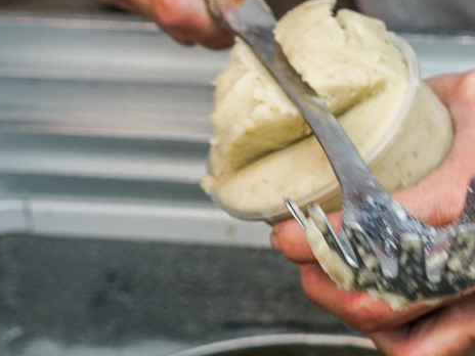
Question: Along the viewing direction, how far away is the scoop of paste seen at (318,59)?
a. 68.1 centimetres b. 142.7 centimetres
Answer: a

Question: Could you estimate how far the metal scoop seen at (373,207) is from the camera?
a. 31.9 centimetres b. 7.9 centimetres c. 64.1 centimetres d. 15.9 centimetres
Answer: c

